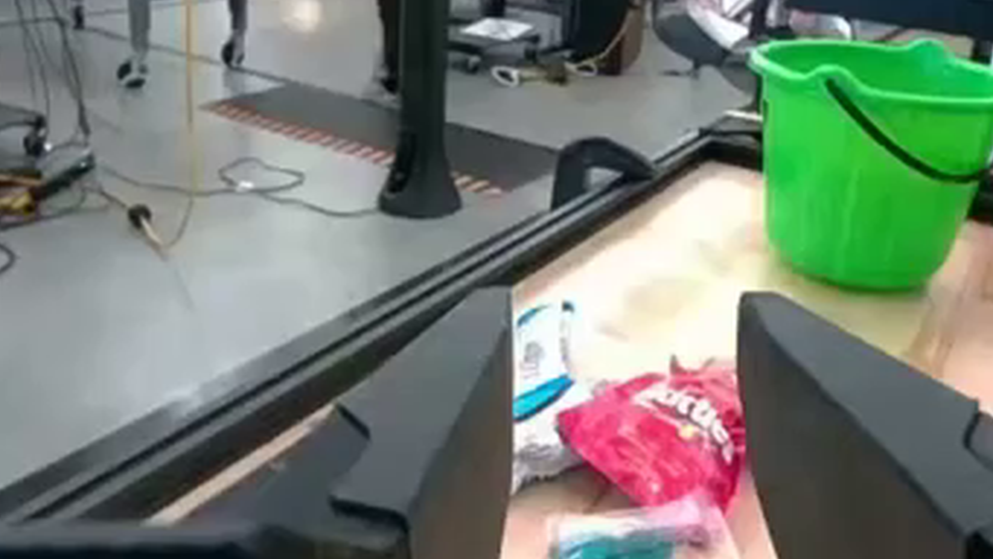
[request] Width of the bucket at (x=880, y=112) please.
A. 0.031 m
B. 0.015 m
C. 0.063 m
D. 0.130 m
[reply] D
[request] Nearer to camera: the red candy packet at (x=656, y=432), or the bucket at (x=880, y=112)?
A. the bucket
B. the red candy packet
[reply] B
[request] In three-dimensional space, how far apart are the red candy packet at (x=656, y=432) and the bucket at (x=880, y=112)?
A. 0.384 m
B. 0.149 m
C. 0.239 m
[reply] C
